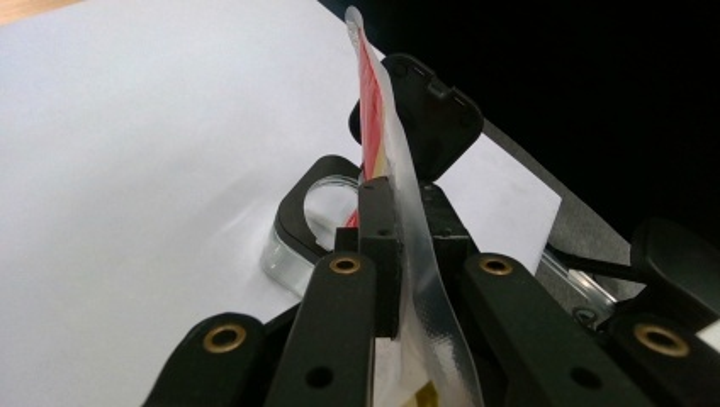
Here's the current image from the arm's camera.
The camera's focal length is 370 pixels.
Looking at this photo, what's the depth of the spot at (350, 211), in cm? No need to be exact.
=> 34 cm
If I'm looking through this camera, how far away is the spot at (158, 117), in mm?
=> 310 mm
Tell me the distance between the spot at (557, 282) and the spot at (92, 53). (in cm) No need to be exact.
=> 144 cm
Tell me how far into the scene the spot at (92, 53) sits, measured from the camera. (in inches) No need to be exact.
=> 12 in
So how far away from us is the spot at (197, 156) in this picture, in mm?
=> 307 mm
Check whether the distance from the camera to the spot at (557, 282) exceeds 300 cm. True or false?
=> false
